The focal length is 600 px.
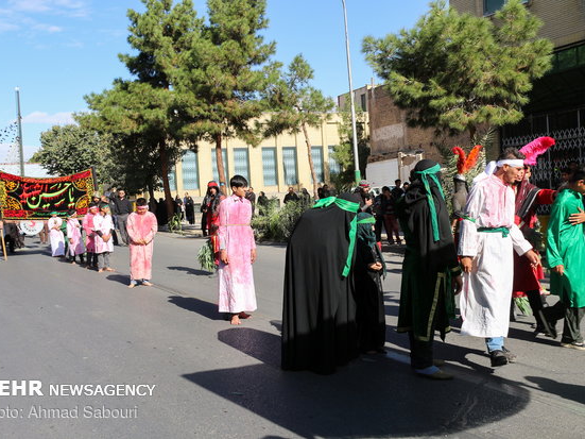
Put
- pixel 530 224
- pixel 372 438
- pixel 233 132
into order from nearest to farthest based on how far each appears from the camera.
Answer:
pixel 372 438
pixel 530 224
pixel 233 132

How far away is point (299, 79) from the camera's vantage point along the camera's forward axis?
1007 inches

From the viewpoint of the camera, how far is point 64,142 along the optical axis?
1650 inches

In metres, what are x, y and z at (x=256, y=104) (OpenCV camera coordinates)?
(-1.44, -4.57, 24.08)

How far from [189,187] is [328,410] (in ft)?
153

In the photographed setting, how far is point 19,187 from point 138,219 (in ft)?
26.5

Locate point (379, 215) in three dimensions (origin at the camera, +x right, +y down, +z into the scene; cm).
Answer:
(250, -12, 1744)

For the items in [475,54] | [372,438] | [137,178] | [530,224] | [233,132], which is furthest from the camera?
[137,178]

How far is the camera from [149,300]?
379 inches

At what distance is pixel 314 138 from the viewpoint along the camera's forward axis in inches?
2027

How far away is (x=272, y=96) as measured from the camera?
81.2 ft

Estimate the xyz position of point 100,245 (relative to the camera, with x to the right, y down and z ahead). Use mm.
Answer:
(-4349, 576, 13638)

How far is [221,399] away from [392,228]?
1262 cm

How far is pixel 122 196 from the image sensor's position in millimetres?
19719

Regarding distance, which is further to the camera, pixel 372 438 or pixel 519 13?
pixel 519 13

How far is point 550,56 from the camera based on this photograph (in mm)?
16362

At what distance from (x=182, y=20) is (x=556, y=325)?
79.5ft

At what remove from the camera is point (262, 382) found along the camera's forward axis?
5.18 metres

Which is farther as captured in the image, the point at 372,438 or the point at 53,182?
the point at 53,182

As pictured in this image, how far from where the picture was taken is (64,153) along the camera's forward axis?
41.7 meters

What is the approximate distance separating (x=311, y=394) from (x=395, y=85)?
41.1 feet

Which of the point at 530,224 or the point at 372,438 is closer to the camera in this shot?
the point at 372,438

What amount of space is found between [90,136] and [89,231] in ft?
102
